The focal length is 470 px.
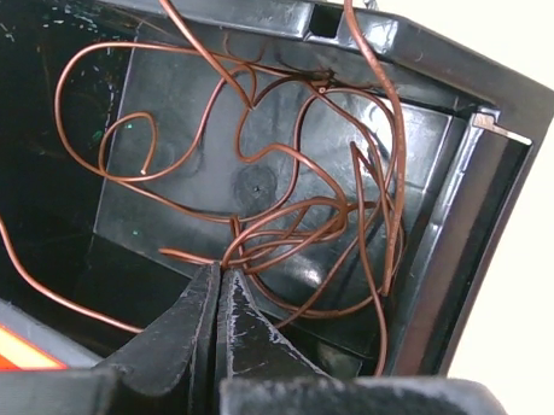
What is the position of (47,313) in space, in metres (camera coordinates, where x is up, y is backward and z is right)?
(-0.038, -0.166, -0.083)

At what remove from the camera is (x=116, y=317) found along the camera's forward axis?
175 mm

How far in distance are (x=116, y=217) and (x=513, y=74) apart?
174 millimetres

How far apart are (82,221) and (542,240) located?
191mm

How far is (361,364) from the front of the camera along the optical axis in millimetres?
180

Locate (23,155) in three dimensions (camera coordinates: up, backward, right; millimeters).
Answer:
(21, -179, -100)

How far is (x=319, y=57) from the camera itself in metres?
0.130

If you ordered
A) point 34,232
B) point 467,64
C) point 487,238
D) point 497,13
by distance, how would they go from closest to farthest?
point 467,64
point 487,238
point 497,13
point 34,232

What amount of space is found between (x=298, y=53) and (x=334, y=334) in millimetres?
112

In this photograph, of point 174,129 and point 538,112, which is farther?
point 174,129

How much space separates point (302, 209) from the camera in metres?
0.188

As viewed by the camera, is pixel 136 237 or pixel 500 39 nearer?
pixel 500 39

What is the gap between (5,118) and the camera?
0.167 m

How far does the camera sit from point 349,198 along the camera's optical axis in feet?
0.597

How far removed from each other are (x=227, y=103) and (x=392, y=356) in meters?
0.117

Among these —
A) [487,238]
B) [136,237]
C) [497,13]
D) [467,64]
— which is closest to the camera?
[467,64]

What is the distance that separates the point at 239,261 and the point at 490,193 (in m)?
0.099

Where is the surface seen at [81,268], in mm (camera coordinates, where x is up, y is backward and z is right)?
(-27, -205, -87)

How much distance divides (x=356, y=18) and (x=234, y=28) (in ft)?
0.100

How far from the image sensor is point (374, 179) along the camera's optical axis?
179mm

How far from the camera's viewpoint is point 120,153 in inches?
8.57

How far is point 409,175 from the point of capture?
0.175 m

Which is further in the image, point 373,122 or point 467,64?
point 373,122
